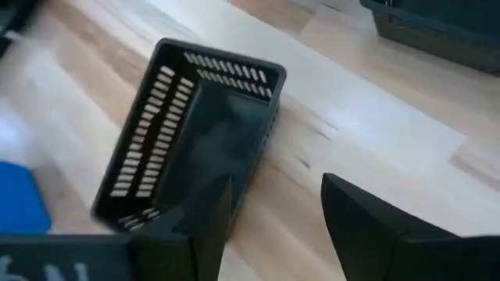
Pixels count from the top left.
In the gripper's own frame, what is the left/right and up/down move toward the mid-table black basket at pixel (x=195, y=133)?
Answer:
Shift 2.7 in left and 1.1 in down.
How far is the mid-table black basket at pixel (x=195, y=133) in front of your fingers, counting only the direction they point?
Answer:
The mid-table black basket at pixel (x=195, y=133): 5.9 in.
